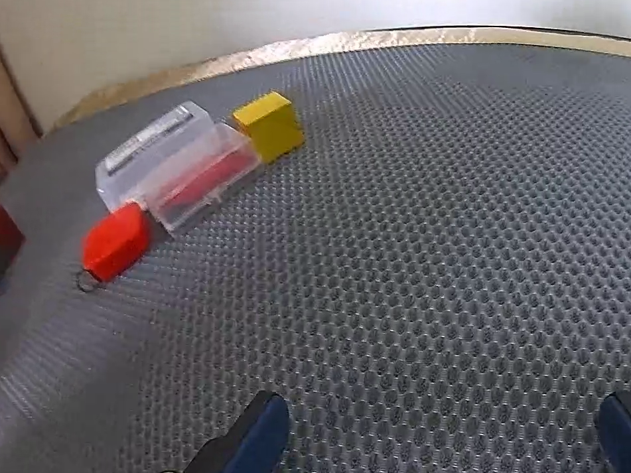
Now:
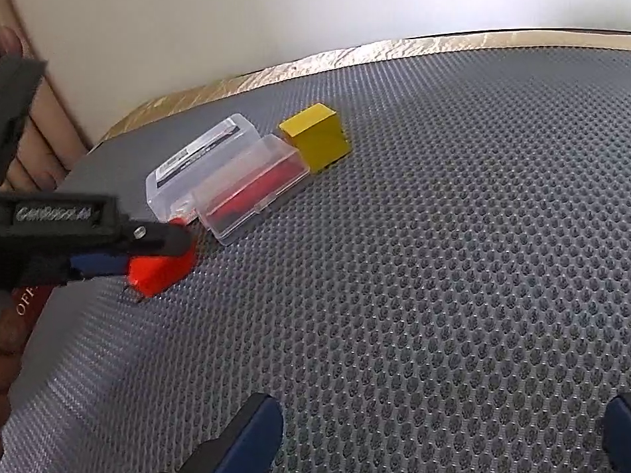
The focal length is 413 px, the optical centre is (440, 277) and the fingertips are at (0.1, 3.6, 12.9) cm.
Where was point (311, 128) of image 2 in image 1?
[265, 117]
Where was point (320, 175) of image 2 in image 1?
[271, 166]
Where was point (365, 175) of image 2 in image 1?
[319, 167]
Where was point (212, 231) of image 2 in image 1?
[162, 222]
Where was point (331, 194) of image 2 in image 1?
[284, 185]
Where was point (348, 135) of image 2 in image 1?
[302, 126]
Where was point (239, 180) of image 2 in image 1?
[191, 170]
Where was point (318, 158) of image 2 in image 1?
[270, 148]
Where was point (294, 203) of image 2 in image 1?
[245, 193]
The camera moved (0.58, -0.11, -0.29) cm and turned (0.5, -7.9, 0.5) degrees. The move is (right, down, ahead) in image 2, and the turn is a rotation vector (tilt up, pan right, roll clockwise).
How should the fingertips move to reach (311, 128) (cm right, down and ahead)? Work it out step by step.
In image 1: (265, 117)
Lens distortion: too large to triangulate
Depth by eye ≈ 25.1 cm
Right of the camera ≈ -8.6 cm
Down from the camera ≈ -9.9 cm
From the fingertips = (right, down, depth) - fingertips = (-8.6, -9.9, 25.1) - (0.1, 3.6, 12.9) = (-8.7, -13.5, 12.2) cm
Would the fingertips close on that exact spot? no
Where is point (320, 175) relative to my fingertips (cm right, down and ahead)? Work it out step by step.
In image 1: (271, 166)
Lens distortion: too large to triangulate
Depth by eye ≈ 26.2 cm
Right of the camera ≈ -8.1 cm
Down from the camera ≈ -6.8 cm
From the fingertips = (right, down, depth) - fingertips = (-8.1, -6.8, 26.2) - (0.1, 3.6, 12.9) = (-8.2, -10.4, 13.3) cm
Would the fingertips close on that exact spot? no
